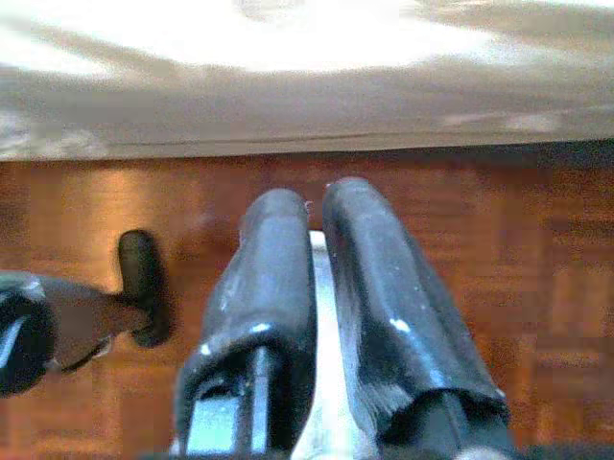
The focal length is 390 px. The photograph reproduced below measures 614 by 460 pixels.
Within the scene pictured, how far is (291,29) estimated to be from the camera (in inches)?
12.59

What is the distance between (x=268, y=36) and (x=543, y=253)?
2.172 feet

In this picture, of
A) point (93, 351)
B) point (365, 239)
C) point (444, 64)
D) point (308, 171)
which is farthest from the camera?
point (308, 171)

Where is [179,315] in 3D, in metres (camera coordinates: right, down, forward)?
(-0.234, 0.166, 0.706)

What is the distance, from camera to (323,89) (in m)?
0.337

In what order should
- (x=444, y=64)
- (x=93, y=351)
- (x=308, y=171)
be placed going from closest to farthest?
(x=444, y=64) → (x=93, y=351) → (x=308, y=171)

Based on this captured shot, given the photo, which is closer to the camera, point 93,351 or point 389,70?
point 389,70

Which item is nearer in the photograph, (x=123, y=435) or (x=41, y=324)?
(x=41, y=324)

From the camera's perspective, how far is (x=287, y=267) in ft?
0.198

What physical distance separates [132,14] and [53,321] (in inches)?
11.20

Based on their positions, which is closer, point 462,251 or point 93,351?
point 93,351

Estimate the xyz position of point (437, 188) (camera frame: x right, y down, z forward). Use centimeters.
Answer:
(23.5, -6.6, 69.6)

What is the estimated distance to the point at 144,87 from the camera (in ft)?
1.107

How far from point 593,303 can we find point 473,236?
0.905ft

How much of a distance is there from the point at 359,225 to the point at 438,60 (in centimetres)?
28.9

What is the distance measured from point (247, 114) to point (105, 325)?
336 millimetres

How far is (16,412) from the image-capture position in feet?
2.433

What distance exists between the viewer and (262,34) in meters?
0.320

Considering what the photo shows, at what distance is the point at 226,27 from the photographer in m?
0.318

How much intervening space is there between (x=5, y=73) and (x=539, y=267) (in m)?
0.835

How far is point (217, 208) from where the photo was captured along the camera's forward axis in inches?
26.60

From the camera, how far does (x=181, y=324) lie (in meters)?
0.708

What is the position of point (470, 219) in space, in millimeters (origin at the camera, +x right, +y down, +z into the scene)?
(300, -9, 709)
